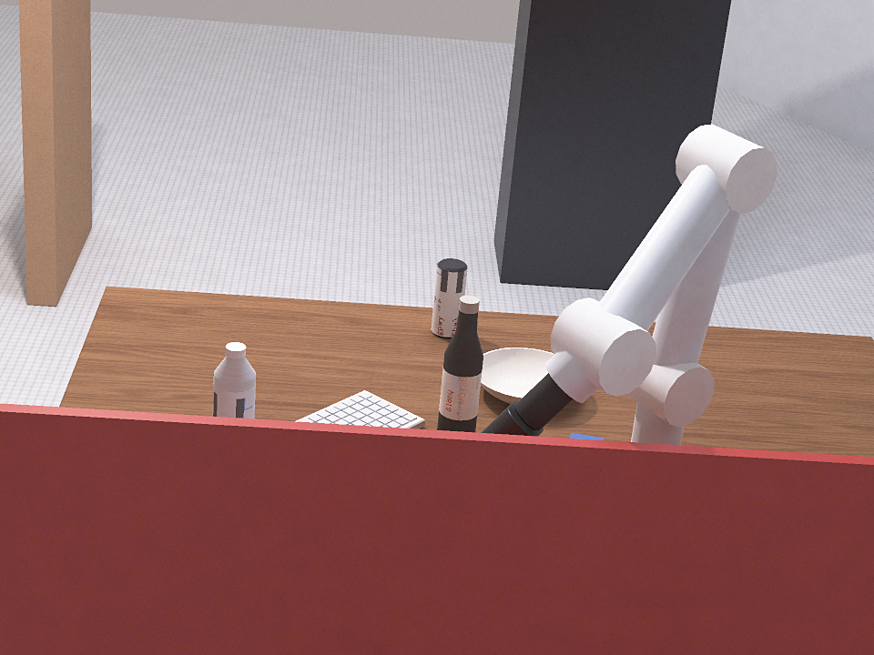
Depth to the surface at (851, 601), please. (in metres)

Around 2.09 m.

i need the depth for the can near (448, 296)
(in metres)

2.78 m from the camera.

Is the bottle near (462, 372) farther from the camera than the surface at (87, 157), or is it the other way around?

The surface at (87, 157), it's more distant.

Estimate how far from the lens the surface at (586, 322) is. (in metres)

The camera is 2.06 m from the surface at (586, 322).

